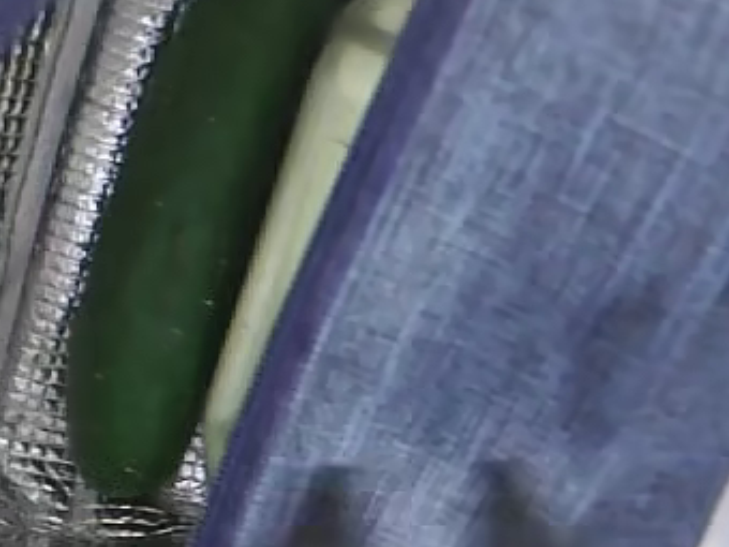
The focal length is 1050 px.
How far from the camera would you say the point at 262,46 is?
9.93 inches

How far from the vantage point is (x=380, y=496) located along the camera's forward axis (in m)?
0.128

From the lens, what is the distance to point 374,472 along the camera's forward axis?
0.417 ft

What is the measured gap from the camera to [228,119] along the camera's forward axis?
0.255 m

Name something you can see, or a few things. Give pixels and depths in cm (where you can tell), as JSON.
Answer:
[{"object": "lunch box", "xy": [309, 185]}, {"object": "dark green cucumber", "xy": [209, 194], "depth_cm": 26.0}]
